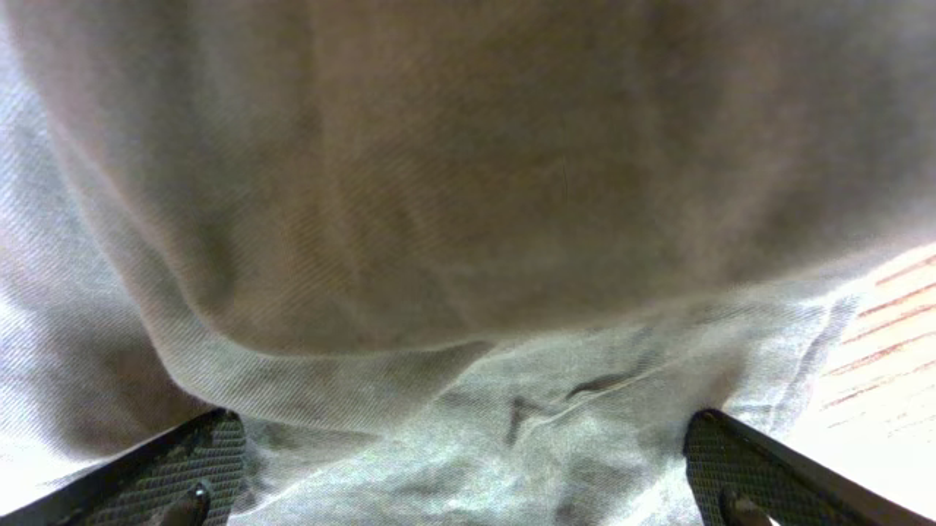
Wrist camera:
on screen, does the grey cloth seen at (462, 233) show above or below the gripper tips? Above.
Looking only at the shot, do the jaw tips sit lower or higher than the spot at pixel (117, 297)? Lower.
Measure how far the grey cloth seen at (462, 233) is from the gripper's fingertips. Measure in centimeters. 4.6 centimeters.
